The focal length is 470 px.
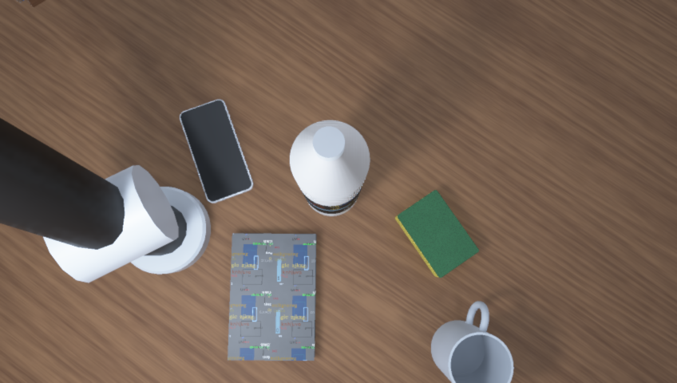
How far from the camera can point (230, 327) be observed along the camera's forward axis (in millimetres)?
691

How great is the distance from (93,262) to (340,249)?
13.70 inches

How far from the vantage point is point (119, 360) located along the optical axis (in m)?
0.706

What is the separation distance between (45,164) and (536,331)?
0.678m

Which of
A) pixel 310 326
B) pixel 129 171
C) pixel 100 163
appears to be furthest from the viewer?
pixel 100 163

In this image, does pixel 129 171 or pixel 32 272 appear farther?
pixel 32 272

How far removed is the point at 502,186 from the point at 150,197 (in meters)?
0.521

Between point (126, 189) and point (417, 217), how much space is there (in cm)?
40.2

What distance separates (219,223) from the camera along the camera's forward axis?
734mm

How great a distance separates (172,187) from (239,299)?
0.209 meters

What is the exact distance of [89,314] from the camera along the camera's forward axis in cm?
71.4

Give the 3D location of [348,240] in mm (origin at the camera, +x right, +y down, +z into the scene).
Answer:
(16, 77, 731)

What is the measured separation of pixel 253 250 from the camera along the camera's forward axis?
0.706 m

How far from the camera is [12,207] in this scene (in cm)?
36.8

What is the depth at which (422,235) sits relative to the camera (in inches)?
27.52

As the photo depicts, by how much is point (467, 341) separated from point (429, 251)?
15.1cm

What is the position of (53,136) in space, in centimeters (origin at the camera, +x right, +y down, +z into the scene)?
(-45.8, -8.9, 75.1)

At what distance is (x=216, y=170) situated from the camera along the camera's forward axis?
0.737m

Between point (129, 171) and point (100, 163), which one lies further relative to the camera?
point (100, 163)

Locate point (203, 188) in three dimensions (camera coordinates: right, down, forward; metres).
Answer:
(-0.211, -0.004, 0.733)

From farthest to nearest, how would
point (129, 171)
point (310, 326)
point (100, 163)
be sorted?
point (100, 163) → point (310, 326) → point (129, 171)

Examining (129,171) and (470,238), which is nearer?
(129,171)

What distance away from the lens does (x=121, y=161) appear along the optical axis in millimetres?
746
